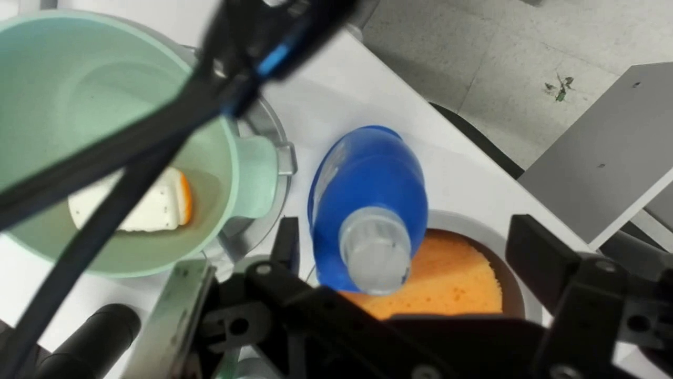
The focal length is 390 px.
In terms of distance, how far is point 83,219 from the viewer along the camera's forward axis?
7.44 inches

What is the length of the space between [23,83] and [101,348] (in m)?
0.16

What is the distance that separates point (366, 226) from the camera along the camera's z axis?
0.13 metres

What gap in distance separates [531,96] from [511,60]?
0.396 ft

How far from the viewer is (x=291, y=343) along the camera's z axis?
9.5 centimetres

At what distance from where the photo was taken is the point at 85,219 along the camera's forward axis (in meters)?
0.19

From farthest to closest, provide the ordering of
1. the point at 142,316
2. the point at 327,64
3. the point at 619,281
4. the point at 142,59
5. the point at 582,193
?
the point at 582,193, the point at 142,316, the point at 327,64, the point at 142,59, the point at 619,281

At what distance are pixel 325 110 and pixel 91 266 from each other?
0.483 ft

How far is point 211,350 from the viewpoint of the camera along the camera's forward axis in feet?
0.35

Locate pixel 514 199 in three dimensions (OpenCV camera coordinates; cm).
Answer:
(11.2, 0.6, 24.2)

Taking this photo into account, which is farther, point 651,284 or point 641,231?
point 641,231

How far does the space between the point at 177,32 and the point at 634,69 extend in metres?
0.53

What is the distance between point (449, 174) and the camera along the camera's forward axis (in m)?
0.24

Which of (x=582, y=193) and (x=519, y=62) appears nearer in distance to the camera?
(x=582, y=193)

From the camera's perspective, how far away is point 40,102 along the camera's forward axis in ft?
0.61

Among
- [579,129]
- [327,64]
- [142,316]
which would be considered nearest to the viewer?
[327,64]

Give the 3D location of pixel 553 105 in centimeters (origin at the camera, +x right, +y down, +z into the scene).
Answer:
(63.2, -24.4, 111.9)

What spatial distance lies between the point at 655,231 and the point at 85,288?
146.1cm

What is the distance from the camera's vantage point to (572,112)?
3.689 feet

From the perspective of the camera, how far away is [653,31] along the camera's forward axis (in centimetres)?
106.0

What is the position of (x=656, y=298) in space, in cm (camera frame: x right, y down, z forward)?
(9.1, 3.1, 10.9)

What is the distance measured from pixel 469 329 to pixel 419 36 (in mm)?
1103
